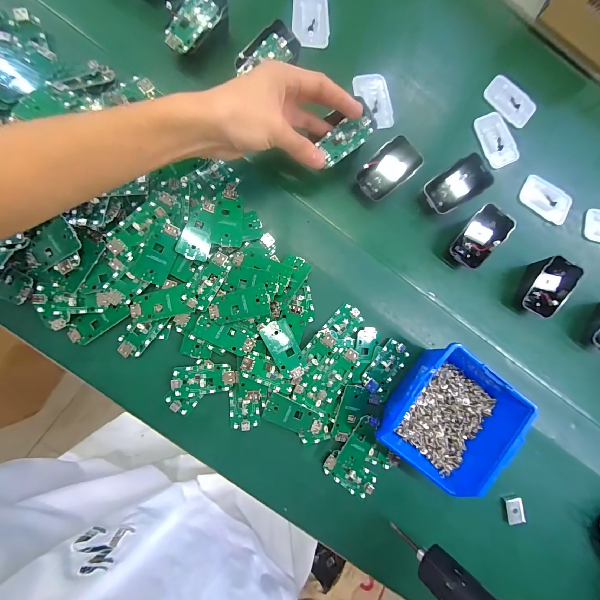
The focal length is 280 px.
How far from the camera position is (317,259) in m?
0.321

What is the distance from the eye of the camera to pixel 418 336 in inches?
12.94

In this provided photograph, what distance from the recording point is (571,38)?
362mm

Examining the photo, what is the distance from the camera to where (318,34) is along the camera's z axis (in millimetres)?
341

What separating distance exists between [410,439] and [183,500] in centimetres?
24.2

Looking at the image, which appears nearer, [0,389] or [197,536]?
[197,536]

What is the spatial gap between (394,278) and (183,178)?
0.262m

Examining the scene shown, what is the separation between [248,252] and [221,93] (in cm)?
13.8

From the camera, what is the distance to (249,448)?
1.008 feet

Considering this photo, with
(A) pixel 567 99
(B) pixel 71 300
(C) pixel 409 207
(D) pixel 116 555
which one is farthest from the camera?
(A) pixel 567 99

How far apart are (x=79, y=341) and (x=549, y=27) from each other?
688 mm

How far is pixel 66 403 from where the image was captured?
964 mm

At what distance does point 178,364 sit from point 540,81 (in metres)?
0.639

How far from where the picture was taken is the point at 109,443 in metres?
0.388

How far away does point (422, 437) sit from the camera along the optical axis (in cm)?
29.8

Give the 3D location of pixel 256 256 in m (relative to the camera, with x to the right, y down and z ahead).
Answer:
(-0.046, -0.047, 0.302)

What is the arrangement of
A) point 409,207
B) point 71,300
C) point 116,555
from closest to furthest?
1. point 116,555
2. point 71,300
3. point 409,207

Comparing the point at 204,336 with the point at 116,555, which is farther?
the point at 204,336

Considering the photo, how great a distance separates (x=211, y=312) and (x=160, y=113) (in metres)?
0.174

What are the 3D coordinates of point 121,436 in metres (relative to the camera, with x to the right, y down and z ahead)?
(-0.253, 0.193, 0.397)

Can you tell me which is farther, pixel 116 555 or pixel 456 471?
pixel 456 471

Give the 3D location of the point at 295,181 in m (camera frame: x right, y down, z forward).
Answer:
(-0.005, -0.143, 0.337)

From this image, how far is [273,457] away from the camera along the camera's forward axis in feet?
1.017
